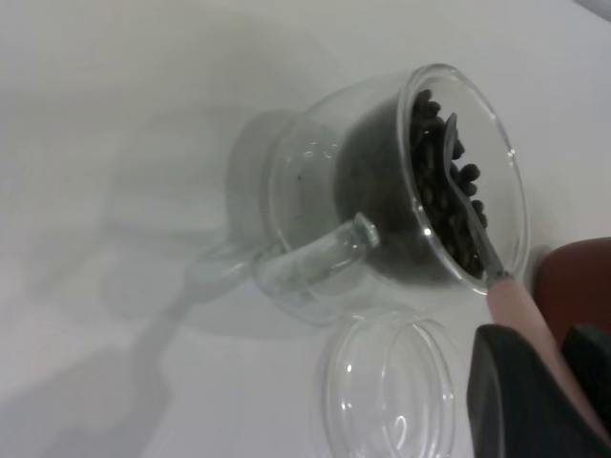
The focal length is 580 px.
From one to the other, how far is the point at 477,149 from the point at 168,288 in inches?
5.52

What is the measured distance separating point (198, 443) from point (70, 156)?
103mm

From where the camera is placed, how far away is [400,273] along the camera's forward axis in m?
0.208

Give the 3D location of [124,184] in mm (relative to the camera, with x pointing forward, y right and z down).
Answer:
(198, -63, -17)

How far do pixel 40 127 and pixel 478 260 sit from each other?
0.511 feet

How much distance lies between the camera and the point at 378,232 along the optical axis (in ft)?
0.665

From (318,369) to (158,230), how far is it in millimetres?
91

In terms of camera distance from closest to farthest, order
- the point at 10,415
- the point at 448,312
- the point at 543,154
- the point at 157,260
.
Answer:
the point at 10,415, the point at 157,260, the point at 448,312, the point at 543,154

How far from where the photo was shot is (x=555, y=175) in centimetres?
47.8

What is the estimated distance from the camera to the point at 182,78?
226 mm

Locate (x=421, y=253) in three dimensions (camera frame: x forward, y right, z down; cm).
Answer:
(19.5, 3.6, 0.6)

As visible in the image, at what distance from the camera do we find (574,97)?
21.74 inches

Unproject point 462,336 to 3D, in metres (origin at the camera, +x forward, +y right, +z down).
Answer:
(0.331, 0.085, 0.057)

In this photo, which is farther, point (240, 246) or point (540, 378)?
point (240, 246)

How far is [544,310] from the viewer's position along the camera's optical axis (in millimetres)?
396

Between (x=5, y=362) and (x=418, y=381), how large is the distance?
19.4 centimetres

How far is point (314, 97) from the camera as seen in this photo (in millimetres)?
281

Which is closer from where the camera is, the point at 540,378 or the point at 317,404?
the point at 540,378

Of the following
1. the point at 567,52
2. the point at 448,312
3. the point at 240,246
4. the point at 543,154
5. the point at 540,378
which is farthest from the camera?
the point at 567,52

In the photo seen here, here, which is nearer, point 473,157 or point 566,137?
point 473,157

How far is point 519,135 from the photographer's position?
0.445 m

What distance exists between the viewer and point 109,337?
18.4 centimetres

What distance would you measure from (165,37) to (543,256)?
31.9 centimetres
